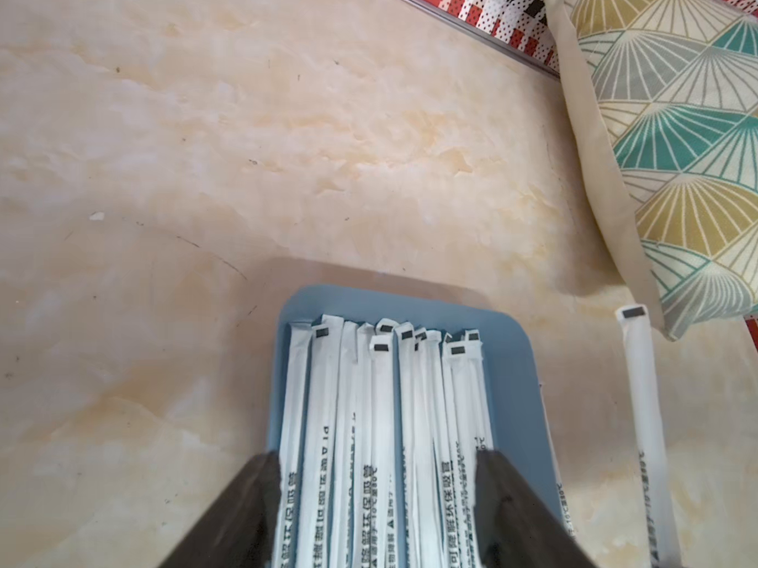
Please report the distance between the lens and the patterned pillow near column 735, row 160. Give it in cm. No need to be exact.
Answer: 31
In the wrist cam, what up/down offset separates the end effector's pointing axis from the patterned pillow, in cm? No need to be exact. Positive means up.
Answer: 2
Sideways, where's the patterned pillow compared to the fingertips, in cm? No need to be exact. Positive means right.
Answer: 31
